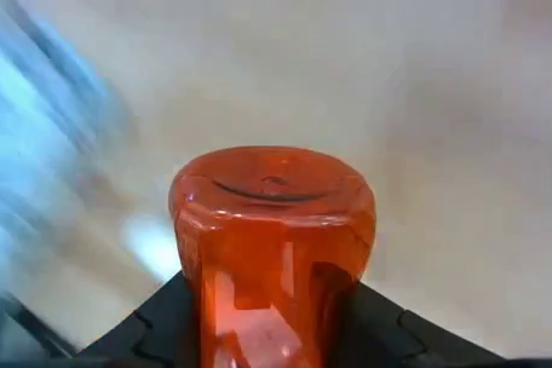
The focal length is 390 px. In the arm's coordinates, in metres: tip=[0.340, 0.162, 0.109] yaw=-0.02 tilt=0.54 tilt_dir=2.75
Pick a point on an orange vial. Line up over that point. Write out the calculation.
Orange vial: at (270, 272)
Spot straight below the gripper: (357, 220)
Offset right in the image ~ 0.014 m, after correcting for the viewing angle (in raw pixels, the point is left of the landing spot)
Offset up in the image ~ 0.014 m, after correcting for the viewing angle (in raw pixels, the point is below the landing spot)
Image right, in the arm's axes = (cos(yaw), sin(yaw)) = (cos(-0.02), sin(-0.02)) = (1.000, -0.020)
Image up, in the arm's axes = (-sin(yaw), cos(yaw)) = (0.020, 1.000)
Move = offset right * image right + offset up * image up = 0.014 * (1.000, -0.020) + 0.014 * (0.020, 1.000) = (0.014, 0.014) m
Goal = tip + move = (0.340, 0.162) + (0.014, 0.014) = (0.354, 0.176) m
Length of the move = sqrt(0.014**2 + 0.014**2) = 0.01980 m
Already lined up (within 0.02 m)? 0.01980 < 0.02, so yes
